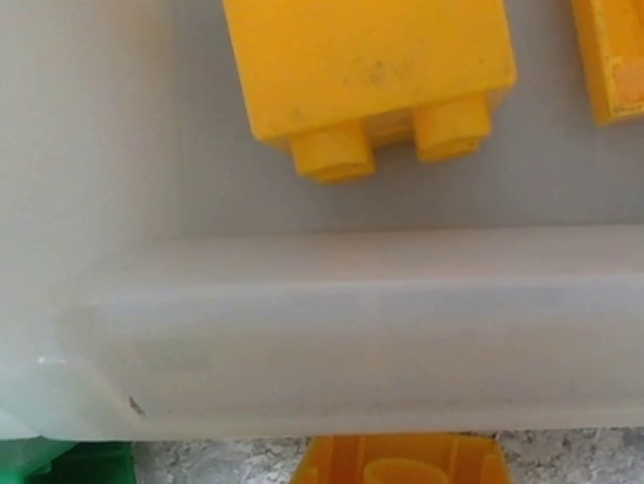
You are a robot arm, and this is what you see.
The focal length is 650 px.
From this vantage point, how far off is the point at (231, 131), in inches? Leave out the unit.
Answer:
4.4
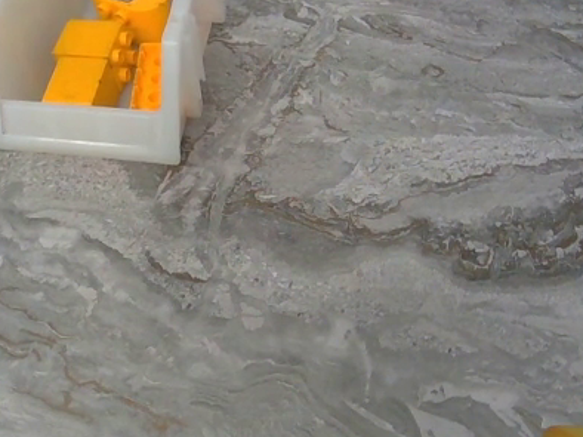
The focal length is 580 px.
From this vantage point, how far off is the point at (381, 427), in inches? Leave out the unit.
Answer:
10.7
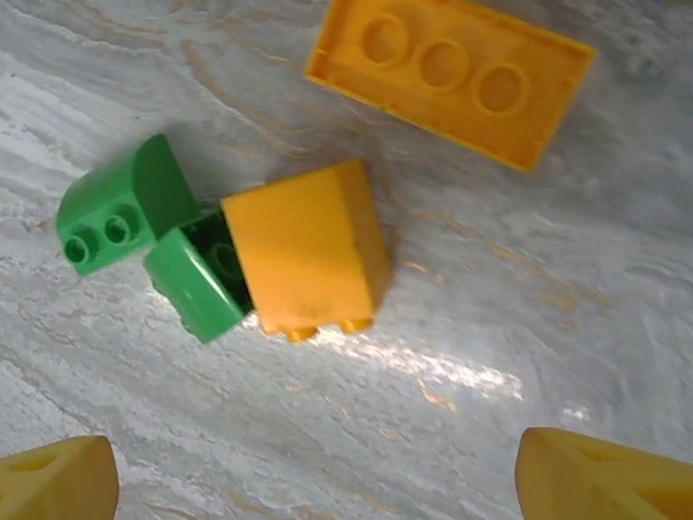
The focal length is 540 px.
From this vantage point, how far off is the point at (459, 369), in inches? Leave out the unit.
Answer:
6.6
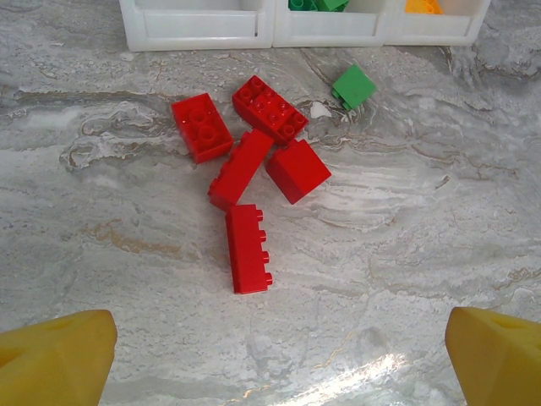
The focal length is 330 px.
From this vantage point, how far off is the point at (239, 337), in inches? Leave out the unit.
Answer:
9.9
